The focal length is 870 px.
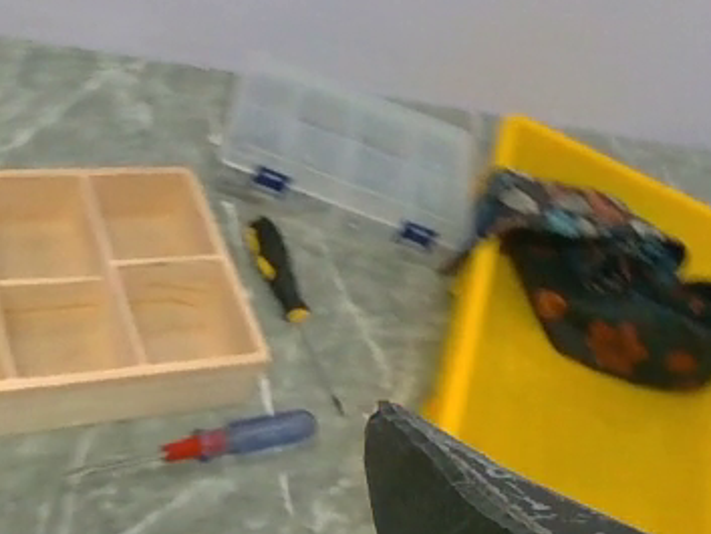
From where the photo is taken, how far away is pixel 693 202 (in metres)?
0.806

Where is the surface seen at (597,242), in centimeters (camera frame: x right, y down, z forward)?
(17.4, -1.7, 70.5)

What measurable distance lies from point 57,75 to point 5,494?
0.367m

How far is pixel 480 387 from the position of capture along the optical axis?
2.129 feet

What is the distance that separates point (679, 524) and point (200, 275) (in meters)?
0.373

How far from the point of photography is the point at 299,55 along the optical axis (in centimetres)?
78.1

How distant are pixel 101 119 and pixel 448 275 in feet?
0.976

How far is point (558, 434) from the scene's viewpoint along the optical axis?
0.654m

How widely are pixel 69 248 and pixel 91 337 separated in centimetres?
6.6

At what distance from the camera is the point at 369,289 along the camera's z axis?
668 millimetres

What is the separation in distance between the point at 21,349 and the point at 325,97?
34.8 centimetres

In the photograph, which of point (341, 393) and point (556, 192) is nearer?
point (341, 393)

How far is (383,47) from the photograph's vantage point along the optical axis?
2.630 feet

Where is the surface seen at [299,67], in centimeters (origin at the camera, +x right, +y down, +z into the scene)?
(-5.3, -17.7, 79.1)

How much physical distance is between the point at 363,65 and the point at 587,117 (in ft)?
0.830

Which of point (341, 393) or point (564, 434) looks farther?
point (564, 434)

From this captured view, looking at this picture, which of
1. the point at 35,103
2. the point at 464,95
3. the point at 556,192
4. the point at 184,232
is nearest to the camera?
the point at 184,232

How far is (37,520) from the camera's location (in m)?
0.442

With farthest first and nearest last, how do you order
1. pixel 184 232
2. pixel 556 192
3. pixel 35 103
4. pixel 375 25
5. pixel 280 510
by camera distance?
pixel 375 25
pixel 556 192
pixel 35 103
pixel 184 232
pixel 280 510

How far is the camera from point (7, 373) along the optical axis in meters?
0.437

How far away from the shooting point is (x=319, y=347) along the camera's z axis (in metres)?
0.610

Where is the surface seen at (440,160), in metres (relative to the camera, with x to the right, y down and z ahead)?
(0.063, -0.085, 0.738)

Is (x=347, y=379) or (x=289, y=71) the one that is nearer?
(x=347, y=379)
